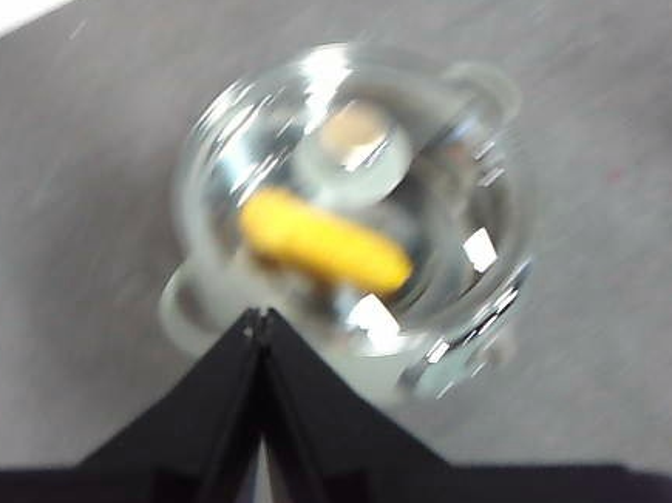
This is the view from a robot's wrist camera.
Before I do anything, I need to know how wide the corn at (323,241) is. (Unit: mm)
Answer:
51 mm
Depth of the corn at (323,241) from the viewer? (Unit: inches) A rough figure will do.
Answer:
20 in
